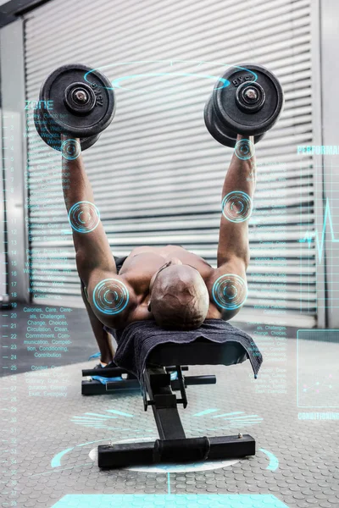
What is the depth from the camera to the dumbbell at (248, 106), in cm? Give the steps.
Opposite edges: (232, 67), (232, 148)
Physical size parallel to the image plane ≈ 22.5 cm
Size in the image = 148 - 67 = 81 px
Focal length ≈ 490 px
Distance from the camera = focal length · physical size / size in the image = 490 · 22.5 / 81 = 136.1 cm
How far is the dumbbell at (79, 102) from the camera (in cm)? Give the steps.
Opposite edges: (82, 64), (82, 151)
Physical size parallel to the image plane ≈ 22.5 cm
Size in the image = 151 - 64 = 87 px
Distance from the camera = focal length · physical size / size in the image = 490 · 22.5 / 87 = 126.7 cm
